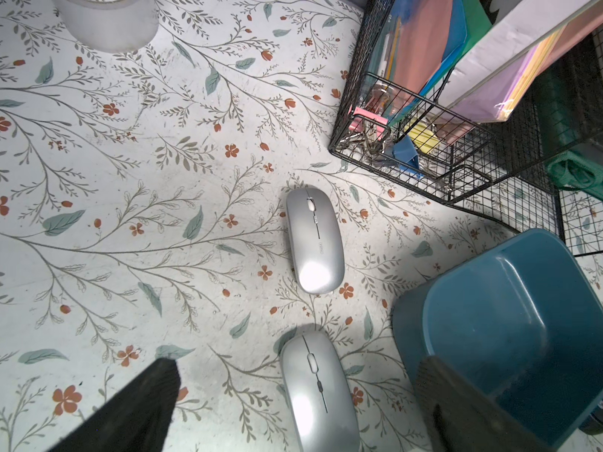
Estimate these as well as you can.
the mouse at (315, 382) relative offset (hand frame): right 2.0 centimeters, down 12.9 centimeters and forward 7.9 centimeters
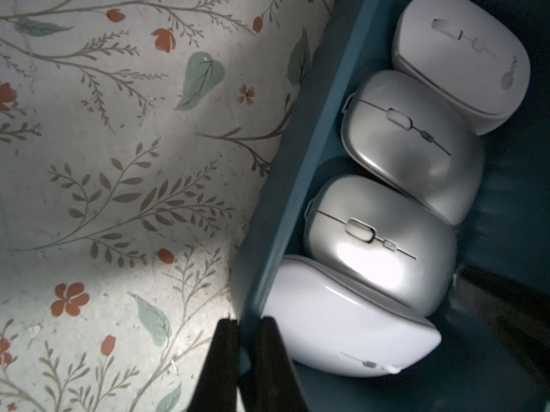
the mouse at (408, 137) relative offset (hand frame): right 8.1 centimeters, up 4.5 centimeters and forward 6.5 centimeters
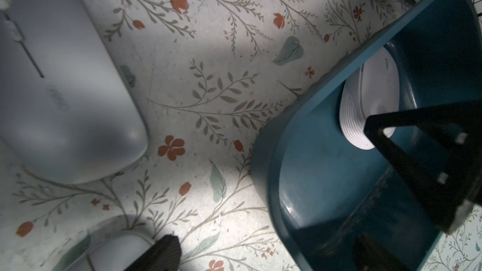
the mouse at (74, 128) relative offset (hand frame): left 9.3 centimeters, up 5.1 centimeters and forward 2.1 centimeters
